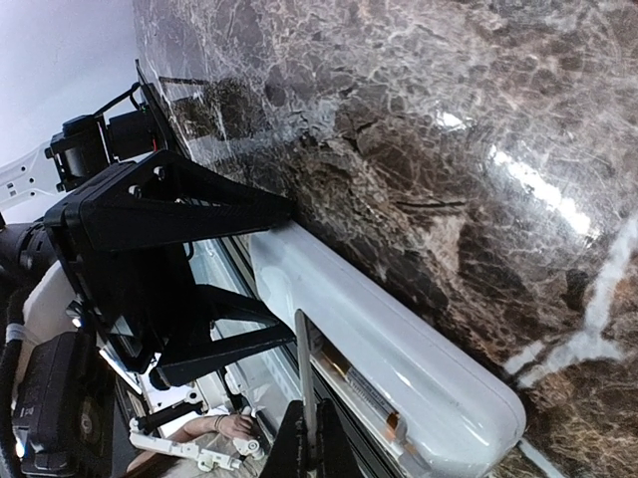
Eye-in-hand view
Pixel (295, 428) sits 7.4 cm from the camera.
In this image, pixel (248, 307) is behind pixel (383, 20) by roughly 11.5 cm.
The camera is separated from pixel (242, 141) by 16.7 cm.
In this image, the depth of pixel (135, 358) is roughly 16.0 cm.
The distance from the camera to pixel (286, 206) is 13.4 cm.
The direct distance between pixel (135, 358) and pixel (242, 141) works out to 12.9 cm.
